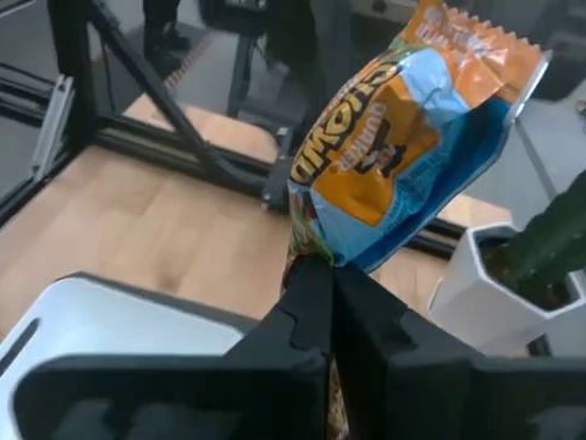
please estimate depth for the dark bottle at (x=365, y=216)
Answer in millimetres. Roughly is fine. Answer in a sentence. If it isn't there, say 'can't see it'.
can't see it
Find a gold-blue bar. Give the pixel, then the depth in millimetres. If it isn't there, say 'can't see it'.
(x=407, y=141), 92 mm
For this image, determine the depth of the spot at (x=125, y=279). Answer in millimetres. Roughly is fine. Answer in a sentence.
Along the camera's viewing axis, the spot at (x=125, y=279) is 481 mm out.
